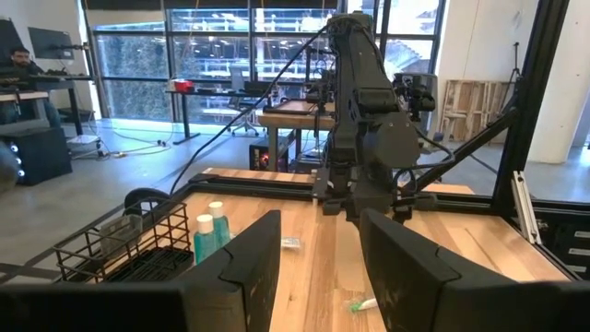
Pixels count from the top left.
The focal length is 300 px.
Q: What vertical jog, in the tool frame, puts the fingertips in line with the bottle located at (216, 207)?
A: Move 163 millimeters down.
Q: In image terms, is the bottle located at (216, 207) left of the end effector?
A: Yes.
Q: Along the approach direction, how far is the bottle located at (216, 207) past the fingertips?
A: Around 327 millimeters forward.
